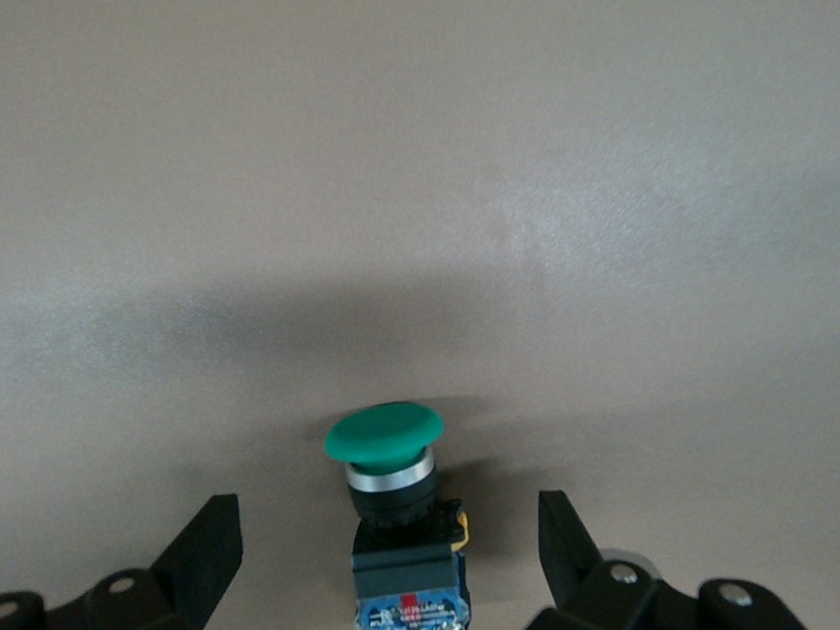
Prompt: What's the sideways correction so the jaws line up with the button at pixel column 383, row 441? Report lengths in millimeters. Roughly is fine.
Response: It comes to 2 millimeters left.

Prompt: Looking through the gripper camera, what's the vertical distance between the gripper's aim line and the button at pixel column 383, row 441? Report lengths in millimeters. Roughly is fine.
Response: Moving 19 millimeters up aligns it.

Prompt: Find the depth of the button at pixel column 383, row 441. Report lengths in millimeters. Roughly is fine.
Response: The button at pixel column 383, row 441 sits about 164 millimeters away.

